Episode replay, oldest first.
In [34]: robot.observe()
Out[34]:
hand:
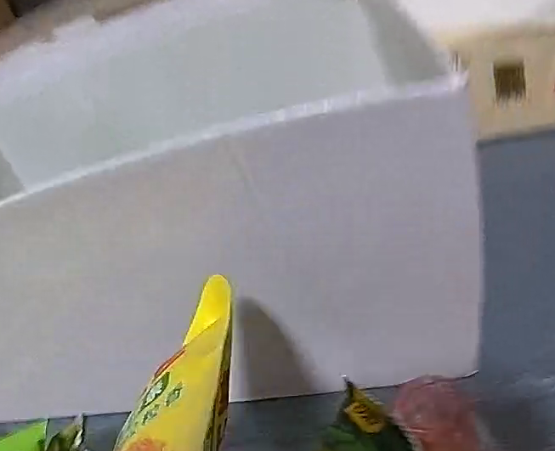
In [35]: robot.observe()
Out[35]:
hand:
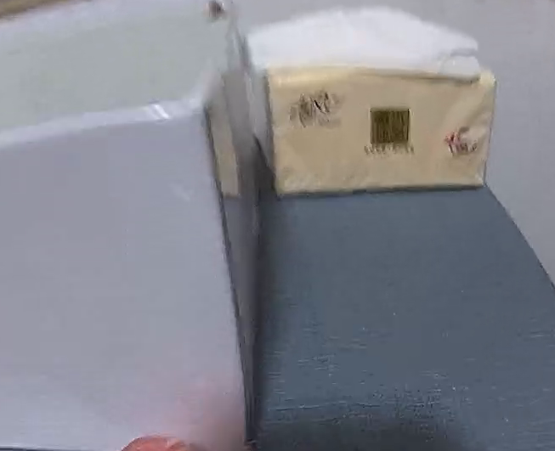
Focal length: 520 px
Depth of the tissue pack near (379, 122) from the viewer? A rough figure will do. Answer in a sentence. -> The camera is 0.28 meters from the tissue pack near (379, 122).
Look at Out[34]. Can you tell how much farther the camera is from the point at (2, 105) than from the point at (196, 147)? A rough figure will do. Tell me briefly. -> 0.20 meters, approximately.
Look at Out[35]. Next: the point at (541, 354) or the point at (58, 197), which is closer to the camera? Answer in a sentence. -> The closer one is the point at (58, 197).
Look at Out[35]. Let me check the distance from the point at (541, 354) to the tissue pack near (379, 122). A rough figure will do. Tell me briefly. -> roughly 0.14 meters
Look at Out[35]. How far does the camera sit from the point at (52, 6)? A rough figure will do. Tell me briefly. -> About 0.36 meters.
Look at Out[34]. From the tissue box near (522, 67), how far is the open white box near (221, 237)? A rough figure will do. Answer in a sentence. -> I'd say 0.25 meters.
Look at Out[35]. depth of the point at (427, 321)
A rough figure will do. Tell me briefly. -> 0.22 meters, roughly.
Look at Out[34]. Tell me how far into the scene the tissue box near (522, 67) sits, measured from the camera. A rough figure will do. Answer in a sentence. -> It's roughly 0.29 meters from the lens.
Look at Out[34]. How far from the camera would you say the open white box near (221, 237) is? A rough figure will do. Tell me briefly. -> Around 0.16 meters.
